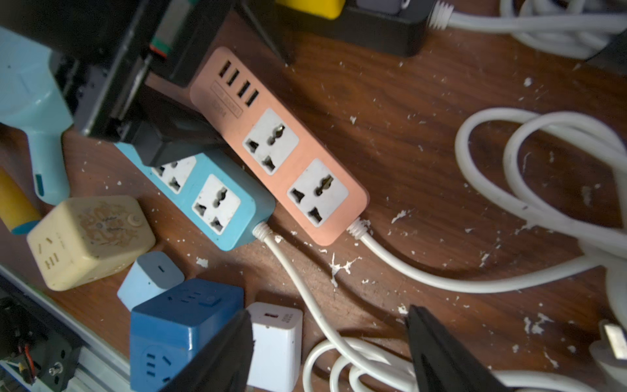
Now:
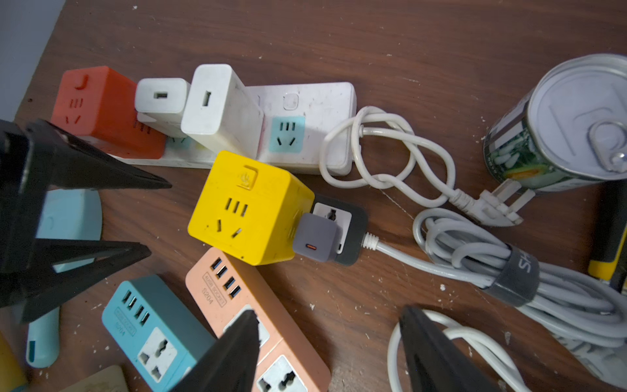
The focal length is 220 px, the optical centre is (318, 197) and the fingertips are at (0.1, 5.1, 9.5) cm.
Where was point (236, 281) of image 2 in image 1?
[253, 85]
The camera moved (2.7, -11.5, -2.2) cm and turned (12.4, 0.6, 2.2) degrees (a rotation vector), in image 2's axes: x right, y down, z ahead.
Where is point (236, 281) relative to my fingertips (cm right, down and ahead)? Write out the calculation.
Match in image 1: (253, 85)
Lens distortion: small, but non-square pixels can throw off triangulation
Depth ≈ 20.3 cm
Right of the camera ≈ -7.5 cm
Down from the camera ≈ 7.3 cm
Offset = (right, down, depth) - fingertips = (-7.5, 7.3, 20.3) - (0.1, 5.1, 9.5) = (-7.6, 2.2, 10.8) cm
Between the fingers? no
